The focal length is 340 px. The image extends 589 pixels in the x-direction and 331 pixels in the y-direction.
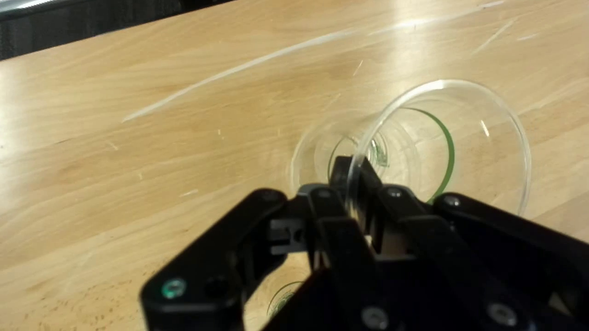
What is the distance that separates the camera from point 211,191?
1.049 feet

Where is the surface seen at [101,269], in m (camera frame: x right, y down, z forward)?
(-0.173, 0.091, 0.302)

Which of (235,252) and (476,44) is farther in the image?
(476,44)

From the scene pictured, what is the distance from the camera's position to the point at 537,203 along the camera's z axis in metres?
0.419

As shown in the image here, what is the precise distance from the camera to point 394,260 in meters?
0.092

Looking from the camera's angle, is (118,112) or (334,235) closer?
(334,235)

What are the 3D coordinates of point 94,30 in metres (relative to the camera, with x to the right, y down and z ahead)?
(-0.185, -0.126, 0.312)

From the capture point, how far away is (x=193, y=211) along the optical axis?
31.7 cm

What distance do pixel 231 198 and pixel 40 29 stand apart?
0.755ft

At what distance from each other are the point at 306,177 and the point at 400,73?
14.9 cm

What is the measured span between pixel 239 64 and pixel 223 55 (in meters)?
0.016

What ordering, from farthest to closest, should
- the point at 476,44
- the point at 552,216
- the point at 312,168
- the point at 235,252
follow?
1. the point at 552,216
2. the point at 476,44
3. the point at 312,168
4. the point at 235,252

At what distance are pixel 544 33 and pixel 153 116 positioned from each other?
44.6 cm

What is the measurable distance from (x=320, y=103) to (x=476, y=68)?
18.9cm

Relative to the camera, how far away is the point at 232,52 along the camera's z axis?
314 millimetres

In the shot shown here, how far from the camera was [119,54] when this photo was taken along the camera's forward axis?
0.292 m

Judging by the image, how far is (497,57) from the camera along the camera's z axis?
38.6 centimetres

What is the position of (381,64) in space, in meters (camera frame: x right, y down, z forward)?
(0.089, -0.107, 0.351)

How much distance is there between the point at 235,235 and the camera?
0.329ft

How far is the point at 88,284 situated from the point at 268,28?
0.935 feet

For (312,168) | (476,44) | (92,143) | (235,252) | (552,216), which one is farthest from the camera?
(552,216)

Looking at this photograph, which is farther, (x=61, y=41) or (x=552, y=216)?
(x=552, y=216)

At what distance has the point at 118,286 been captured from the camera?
1.004ft
